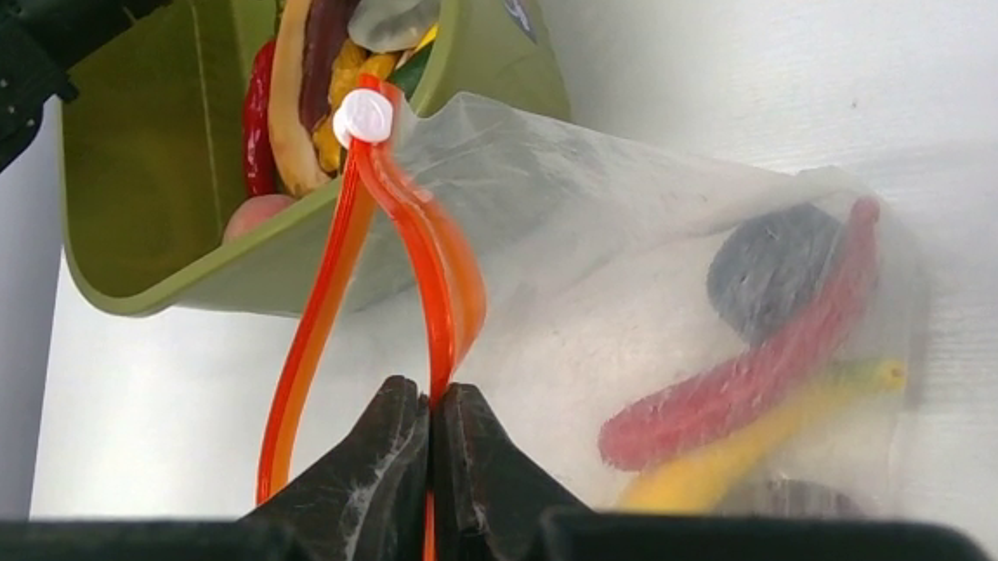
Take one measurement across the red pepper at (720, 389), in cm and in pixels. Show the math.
Actual span ≈ 15.0 cm
Opposite edges: (630, 469), (876, 252)
Span in pixels = √((876 − 630)² + (469 − 252)²) = 328 px
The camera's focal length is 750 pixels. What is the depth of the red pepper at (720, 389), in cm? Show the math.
Distance from the camera = focal length × actual span ÷ span in pixels = 750 × 15.0 ÷ 328 = 34.3 cm
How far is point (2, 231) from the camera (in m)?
0.731
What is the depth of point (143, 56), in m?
0.521
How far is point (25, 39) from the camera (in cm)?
32.8
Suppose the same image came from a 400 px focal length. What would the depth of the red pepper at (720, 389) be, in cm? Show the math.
Distance from the camera = focal length × actual span ÷ span in pixels = 400 × 15.0 ÷ 328 = 18.3 cm
